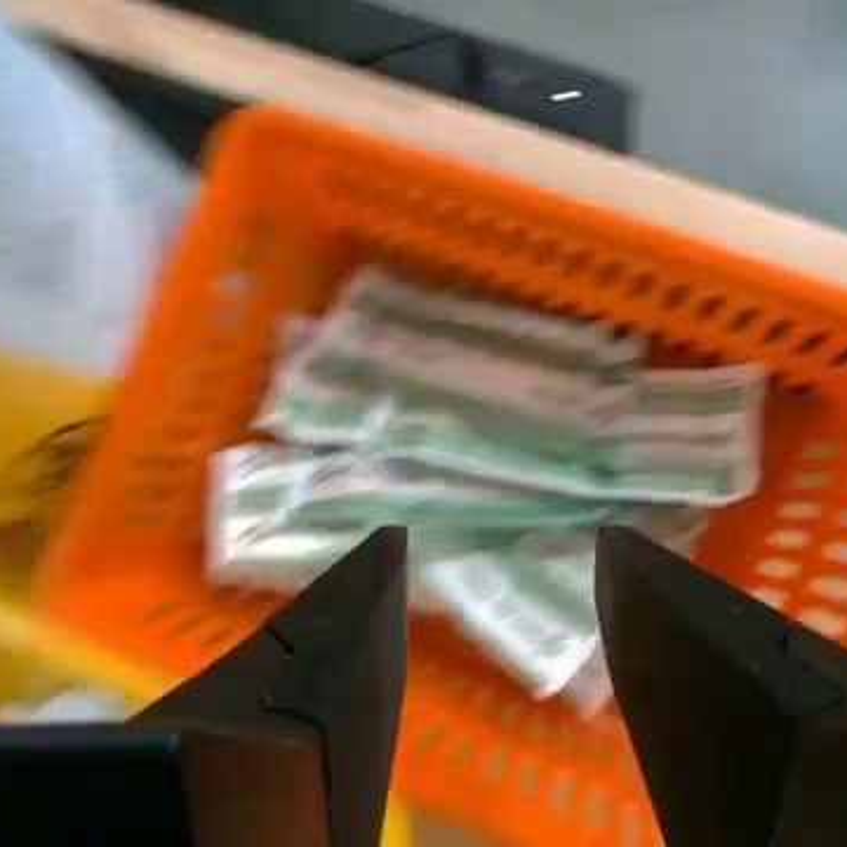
Prompt: Looking at the wrist feed, should the fingers be moved up or down to point at the orange basket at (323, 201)?
Response: up

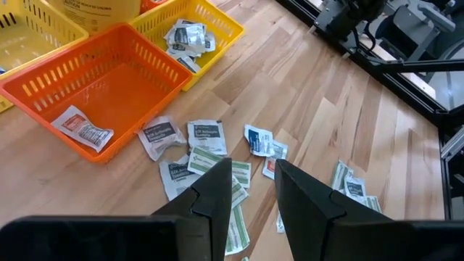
Prompt: Looking at the wrist feed, should the fingers be moved up or down to point at the yellow basket at (155, 22)?
Response: up

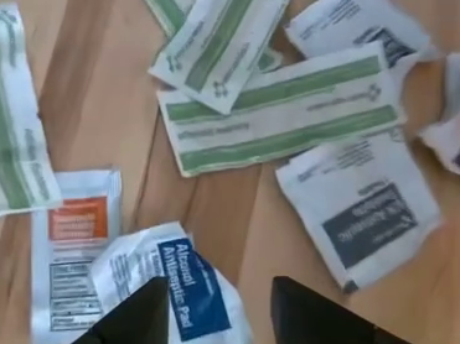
Prompt: Looking at the wrist feed, should the fingers be moved up or down to point at the pale green-striped sachet at (206, 61)?
Response: up

